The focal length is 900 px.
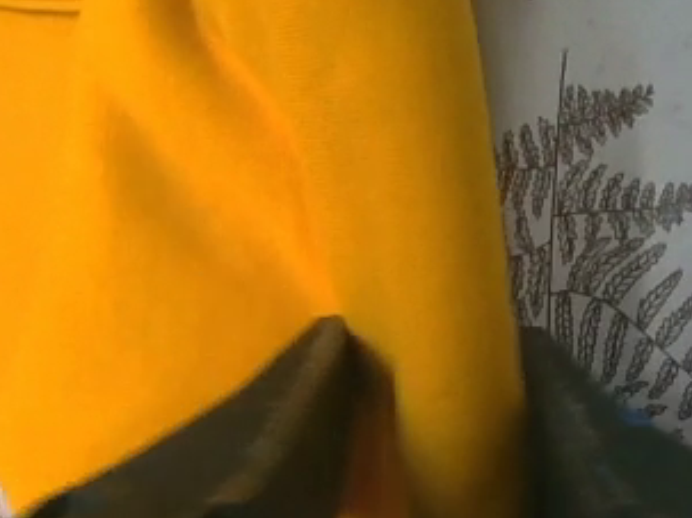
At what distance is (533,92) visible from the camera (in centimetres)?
15.0

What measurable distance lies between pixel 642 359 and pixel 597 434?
2.17 inches

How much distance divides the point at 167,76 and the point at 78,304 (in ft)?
0.15

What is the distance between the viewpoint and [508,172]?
153 millimetres

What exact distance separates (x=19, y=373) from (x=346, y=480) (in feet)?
0.27

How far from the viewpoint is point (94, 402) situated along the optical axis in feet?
0.57

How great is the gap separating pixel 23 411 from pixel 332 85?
106 mm

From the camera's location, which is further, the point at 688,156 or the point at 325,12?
the point at 688,156

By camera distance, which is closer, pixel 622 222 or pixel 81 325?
pixel 622 222

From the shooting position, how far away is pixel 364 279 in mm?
125

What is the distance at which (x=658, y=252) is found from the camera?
0.461 feet

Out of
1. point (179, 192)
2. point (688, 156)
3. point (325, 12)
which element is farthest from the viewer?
point (179, 192)

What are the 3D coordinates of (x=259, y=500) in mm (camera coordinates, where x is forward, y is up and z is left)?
(80, -21, 7)

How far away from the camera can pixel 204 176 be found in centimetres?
15.9

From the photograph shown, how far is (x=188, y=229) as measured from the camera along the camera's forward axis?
163 millimetres

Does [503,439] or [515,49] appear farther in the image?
[515,49]

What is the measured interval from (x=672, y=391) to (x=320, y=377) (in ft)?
0.20

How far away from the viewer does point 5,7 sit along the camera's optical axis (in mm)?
205

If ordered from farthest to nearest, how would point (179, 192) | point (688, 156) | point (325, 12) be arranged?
point (179, 192), point (688, 156), point (325, 12)

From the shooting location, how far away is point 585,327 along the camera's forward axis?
0.484 feet

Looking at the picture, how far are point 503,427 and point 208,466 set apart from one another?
50mm

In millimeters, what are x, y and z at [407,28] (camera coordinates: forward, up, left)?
(115, 30, -8)

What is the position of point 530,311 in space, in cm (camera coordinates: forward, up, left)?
(15.2, -0.9, -3.2)
